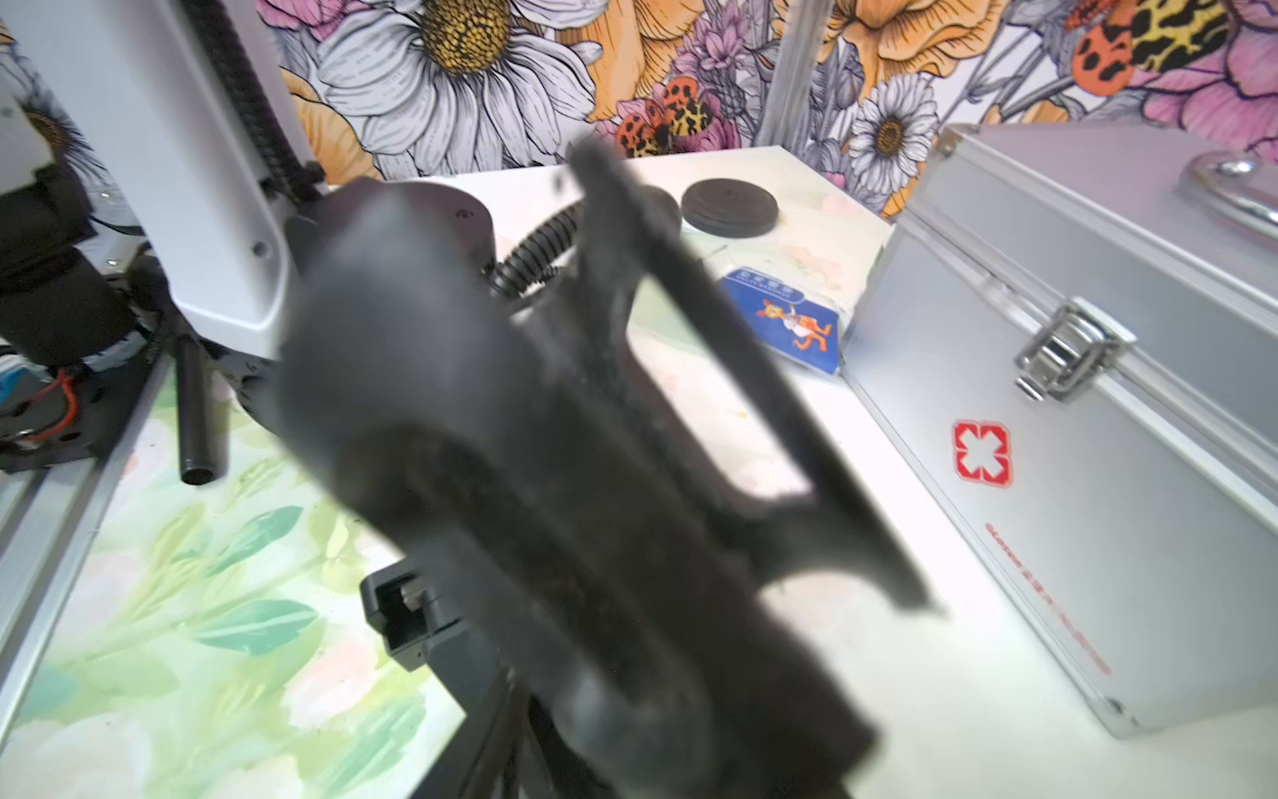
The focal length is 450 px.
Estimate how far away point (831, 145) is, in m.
0.629
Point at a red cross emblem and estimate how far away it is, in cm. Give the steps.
Location: (982, 442)
Opposite edges: (982, 423), (982, 483)
Span in the image = 483 - 423 = 60 px
Actual span: about 3.2 cm
Distance = focal length * actual span / span in the image = 450 * 3.2 / 60 = 24.0 cm
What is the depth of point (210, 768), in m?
0.186
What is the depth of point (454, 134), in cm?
57.6
